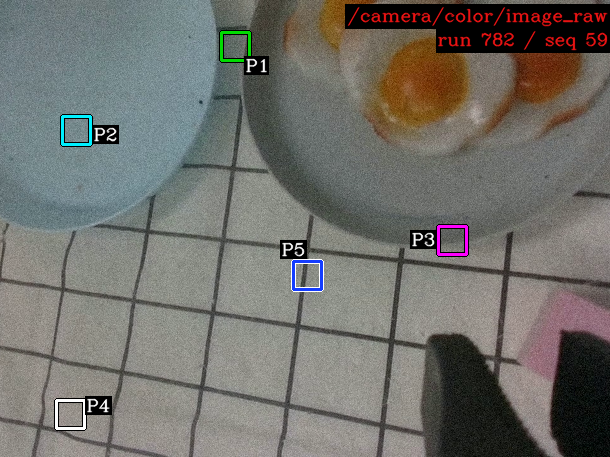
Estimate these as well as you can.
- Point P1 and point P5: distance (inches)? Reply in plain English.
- Straight line: 5.4 inches.
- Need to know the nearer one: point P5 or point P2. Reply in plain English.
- Closer: point P5
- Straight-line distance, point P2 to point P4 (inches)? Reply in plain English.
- Around 6.6 inches, point to point.
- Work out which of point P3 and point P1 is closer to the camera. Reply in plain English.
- Going with point P3.
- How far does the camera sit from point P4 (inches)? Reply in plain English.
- 12.7 inches, roughly.
